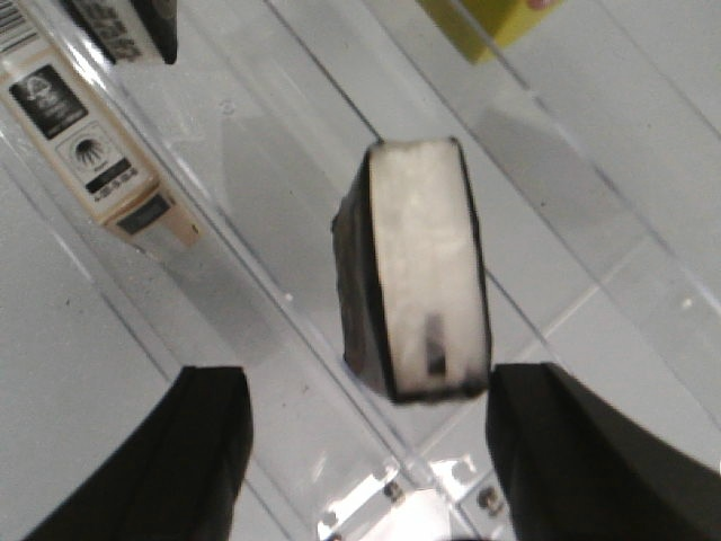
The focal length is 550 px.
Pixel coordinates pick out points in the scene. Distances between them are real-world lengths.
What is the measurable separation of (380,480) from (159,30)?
0.205 m

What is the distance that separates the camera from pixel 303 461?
253 mm

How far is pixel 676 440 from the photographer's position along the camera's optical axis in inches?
10.93

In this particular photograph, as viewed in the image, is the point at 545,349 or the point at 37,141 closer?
the point at 37,141

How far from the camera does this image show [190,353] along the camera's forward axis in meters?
0.255

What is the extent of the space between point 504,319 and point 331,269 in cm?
8.9

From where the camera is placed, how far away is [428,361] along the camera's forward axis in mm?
116

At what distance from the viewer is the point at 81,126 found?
0.584 feet

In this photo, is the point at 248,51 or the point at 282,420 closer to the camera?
the point at 282,420

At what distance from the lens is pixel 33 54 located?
0.180 metres

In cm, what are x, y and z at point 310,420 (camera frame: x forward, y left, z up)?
(25.6, 2.1, -7.5)

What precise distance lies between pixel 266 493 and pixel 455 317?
0.563ft

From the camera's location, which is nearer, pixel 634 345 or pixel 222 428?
pixel 222 428

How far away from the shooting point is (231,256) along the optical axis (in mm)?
264

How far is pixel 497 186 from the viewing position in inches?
11.35

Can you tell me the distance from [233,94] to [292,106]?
0.029 meters

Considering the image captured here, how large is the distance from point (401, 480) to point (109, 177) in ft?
0.591

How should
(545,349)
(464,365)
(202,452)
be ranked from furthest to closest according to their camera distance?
(545,349) → (464,365) → (202,452)

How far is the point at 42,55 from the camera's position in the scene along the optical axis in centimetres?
18.0

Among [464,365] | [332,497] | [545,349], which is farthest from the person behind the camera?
[545,349]

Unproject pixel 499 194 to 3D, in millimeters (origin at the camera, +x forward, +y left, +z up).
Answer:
(288, -74, 33)

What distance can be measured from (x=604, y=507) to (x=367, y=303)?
60mm

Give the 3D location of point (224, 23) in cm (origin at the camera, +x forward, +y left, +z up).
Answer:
(28.1, 6.6, 11.8)
